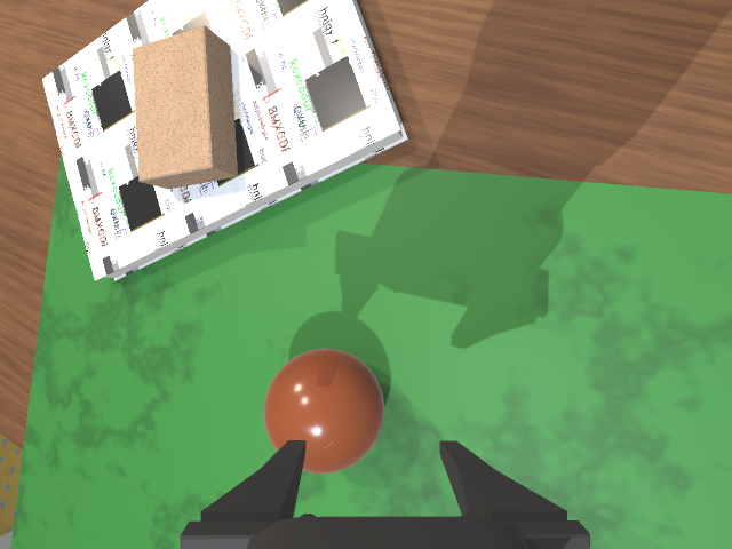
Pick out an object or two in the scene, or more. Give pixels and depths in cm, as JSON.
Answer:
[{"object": "box", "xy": [184, 110], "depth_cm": 23.0}, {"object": "ball", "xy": [325, 408], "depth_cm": 18.5}, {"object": "book", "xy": [281, 120], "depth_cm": 23.7}]

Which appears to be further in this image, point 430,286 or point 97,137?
point 97,137

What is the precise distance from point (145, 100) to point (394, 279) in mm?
165

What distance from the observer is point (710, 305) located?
0.18 m

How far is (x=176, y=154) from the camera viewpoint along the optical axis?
0.760 feet

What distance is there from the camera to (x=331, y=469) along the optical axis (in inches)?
7.62

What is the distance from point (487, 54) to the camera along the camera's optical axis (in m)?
0.22

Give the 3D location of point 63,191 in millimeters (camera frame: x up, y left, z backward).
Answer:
(59, 214, -313)

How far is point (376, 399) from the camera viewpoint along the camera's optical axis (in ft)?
0.66

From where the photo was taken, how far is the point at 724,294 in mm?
183

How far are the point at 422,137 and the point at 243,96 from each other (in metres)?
0.10

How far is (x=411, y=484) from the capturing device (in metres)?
0.23

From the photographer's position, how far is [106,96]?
0.28m

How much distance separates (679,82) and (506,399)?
0.16 metres

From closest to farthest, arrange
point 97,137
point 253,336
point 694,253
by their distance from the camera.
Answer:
point 694,253 < point 253,336 < point 97,137

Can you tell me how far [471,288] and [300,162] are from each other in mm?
110

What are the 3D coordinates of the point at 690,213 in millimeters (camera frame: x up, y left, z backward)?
(26, -137, -188)

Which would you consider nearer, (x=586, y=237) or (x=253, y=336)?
(x=586, y=237)
